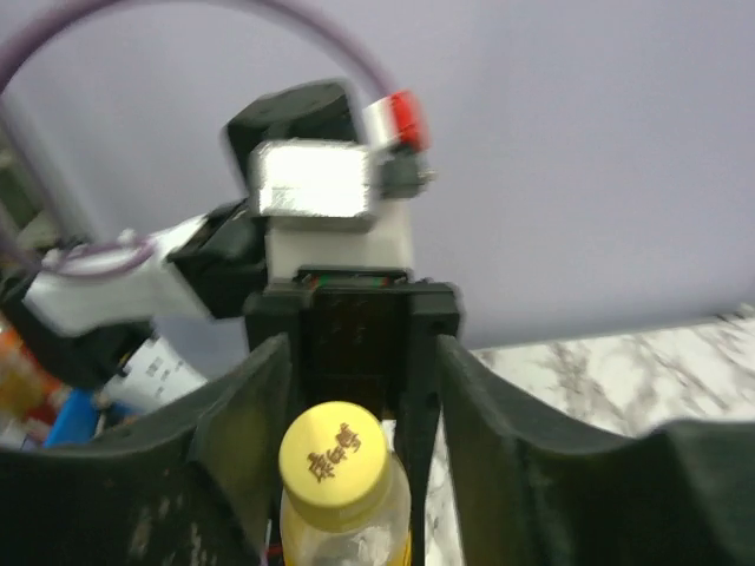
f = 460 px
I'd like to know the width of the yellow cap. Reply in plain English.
Around 26 mm, I'd say.
